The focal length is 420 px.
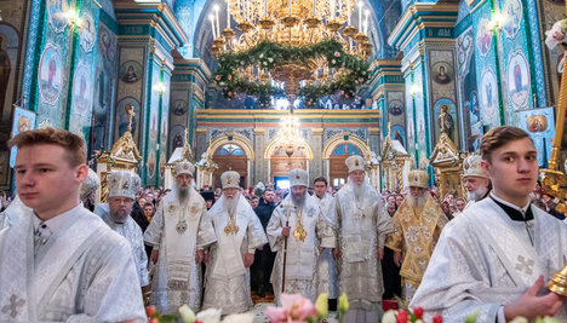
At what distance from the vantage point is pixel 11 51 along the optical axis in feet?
24.7

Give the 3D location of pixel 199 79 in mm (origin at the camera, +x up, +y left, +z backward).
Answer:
(4198, 4249, -20897)

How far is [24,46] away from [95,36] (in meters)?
2.73

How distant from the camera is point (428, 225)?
550 centimetres

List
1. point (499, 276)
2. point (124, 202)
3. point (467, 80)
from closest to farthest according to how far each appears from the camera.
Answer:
point (499, 276) < point (124, 202) < point (467, 80)

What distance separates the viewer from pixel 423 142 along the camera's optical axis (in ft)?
46.5

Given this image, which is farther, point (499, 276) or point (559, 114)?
point (499, 276)

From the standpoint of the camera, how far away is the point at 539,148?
7417mm

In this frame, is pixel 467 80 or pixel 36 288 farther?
pixel 467 80

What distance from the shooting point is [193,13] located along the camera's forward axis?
20274mm

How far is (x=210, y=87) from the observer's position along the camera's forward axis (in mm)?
23834

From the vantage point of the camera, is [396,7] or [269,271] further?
[396,7]

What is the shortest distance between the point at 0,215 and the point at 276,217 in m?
3.63

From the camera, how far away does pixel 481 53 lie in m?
9.92

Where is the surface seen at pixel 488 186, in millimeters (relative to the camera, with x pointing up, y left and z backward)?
(-315, -2599, -5220)

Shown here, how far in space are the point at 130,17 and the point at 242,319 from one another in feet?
47.9

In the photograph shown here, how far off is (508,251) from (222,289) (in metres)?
4.21

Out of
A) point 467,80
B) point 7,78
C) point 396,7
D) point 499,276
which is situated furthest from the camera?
point 396,7

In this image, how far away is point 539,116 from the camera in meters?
7.34

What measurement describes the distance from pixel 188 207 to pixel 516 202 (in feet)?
14.0

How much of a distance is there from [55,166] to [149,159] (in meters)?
13.0

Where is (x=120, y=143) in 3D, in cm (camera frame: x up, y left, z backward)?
(42, 362, -931)

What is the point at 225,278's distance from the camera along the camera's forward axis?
18.1ft
